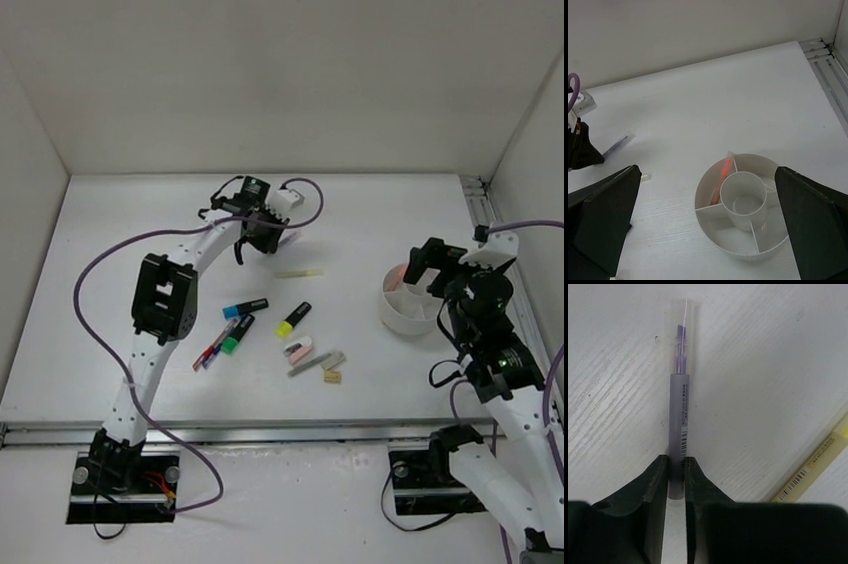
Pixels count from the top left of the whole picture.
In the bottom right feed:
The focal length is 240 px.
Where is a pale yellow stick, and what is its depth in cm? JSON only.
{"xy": [833, 445], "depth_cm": 14.8}
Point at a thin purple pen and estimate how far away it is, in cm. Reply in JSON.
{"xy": [678, 400], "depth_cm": 13.9}
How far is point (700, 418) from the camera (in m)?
0.15
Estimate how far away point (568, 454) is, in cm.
15.2
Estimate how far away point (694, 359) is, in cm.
14.1
